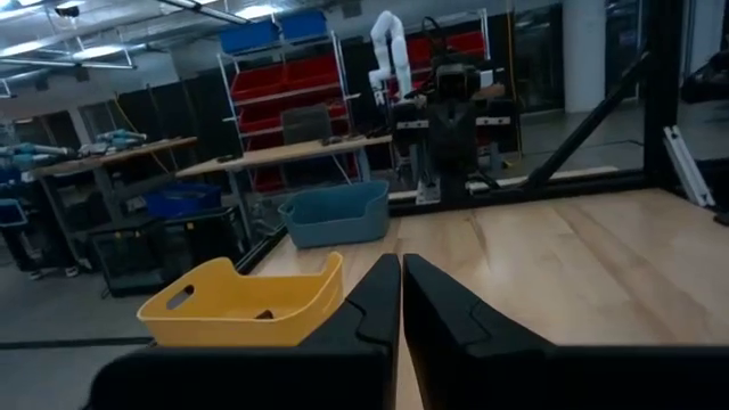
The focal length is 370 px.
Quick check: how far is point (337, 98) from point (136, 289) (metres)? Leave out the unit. 2.38
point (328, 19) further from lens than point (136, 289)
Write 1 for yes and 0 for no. 1
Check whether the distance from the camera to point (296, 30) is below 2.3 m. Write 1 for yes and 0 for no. 0
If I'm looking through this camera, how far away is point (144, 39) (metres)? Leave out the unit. 4.25
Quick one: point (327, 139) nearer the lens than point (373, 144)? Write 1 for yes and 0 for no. 0
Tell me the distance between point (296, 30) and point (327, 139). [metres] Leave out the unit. 1.21
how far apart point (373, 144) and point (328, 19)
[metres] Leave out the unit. 1.64
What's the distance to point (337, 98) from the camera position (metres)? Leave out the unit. 3.62
